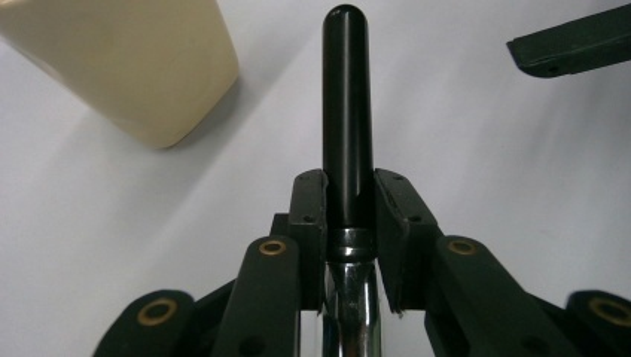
Prompt: I'd like the distance from the camera to the point at (335, 222). A rough figure will do. Write numbers in words.
Response: nine centimetres

Prompt: I'd like the distance from the camera to the point at (11, 110). A rough figure will do. Write numbers in words.
Response: twenty-two centimetres

Prompt: I'd like the distance from the camera to the point at (410, 113). A rough figure will do. Write numbers in words.
Response: twenty centimetres

Prompt: I'd like the distance from the camera to the point at (124, 295). A rough figure will do. Write numbers in words.
Response: seventeen centimetres

Prompt: I'd like the distance from the camera to the point at (308, 51). A rough figure will do. Write numbers in words.
Response: twenty-two centimetres

Prompt: I'd like the distance from the camera to the point at (601, 336). A rough figure will do. Write numbers in words.
Response: five centimetres

Prompt: Checking: how far is the point at (253, 264) from my camera right now? A rough figure will do. Write numbers in words.
Response: six centimetres

Prompt: How far is the point at (601, 336) to the point at (308, 51)? A rough figure will do. Write numbers in words.
Response: twenty-one centimetres

